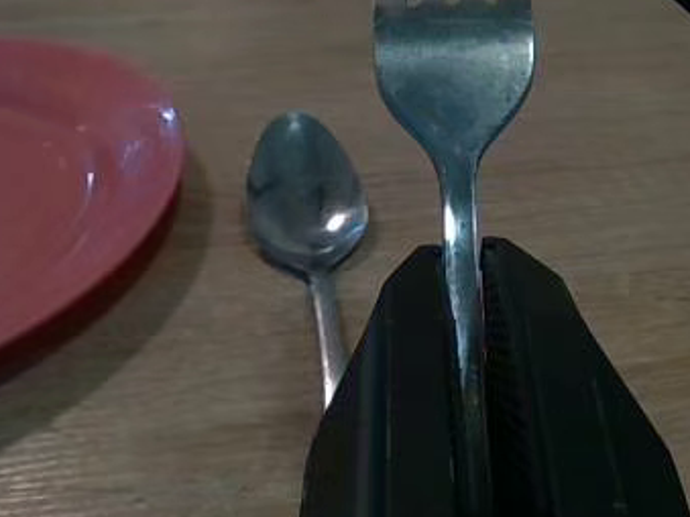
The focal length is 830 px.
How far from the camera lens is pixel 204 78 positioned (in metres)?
0.355

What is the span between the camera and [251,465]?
203 mm

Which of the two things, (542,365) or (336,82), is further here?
(336,82)

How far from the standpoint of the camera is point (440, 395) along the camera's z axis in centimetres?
7.7

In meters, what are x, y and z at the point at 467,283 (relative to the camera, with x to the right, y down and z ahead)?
(0.014, 0.003, 0.095)

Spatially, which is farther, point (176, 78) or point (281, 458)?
point (176, 78)

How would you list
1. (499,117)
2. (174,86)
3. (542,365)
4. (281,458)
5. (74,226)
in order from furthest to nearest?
(174,86) > (74,226) > (281,458) > (499,117) > (542,365)

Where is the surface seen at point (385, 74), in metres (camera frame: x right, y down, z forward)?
(0.006, -0.027, 0.121)

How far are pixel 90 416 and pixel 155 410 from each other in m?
0.016

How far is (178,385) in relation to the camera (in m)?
0.222

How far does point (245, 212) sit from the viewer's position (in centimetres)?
27.9

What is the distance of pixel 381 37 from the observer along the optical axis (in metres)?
0.123

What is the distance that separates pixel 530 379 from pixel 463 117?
0.048 m

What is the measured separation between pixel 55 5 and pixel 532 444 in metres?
0.415

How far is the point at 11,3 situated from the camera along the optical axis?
426mm

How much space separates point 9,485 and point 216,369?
0.055 m

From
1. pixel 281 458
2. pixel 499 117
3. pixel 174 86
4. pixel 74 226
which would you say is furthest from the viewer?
pixel 174 86

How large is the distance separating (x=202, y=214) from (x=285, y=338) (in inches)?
2.57

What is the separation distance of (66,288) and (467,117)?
0.498ft

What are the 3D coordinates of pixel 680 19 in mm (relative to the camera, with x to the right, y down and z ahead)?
(173, -122, 411)

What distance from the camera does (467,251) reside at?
0.325ft

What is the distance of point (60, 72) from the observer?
0.331 metres
